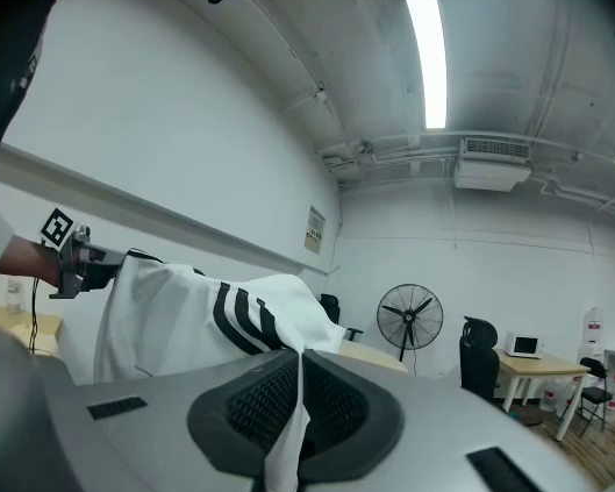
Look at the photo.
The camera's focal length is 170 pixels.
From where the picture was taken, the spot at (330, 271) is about 280.1 cm away.
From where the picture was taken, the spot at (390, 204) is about 264.7 cm away.
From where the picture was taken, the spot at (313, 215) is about 233.0 cm away.
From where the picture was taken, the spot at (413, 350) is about 185.5 cm away.
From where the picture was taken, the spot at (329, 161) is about 253.4 cm away.
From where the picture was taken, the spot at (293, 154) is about 194.4 cm away.
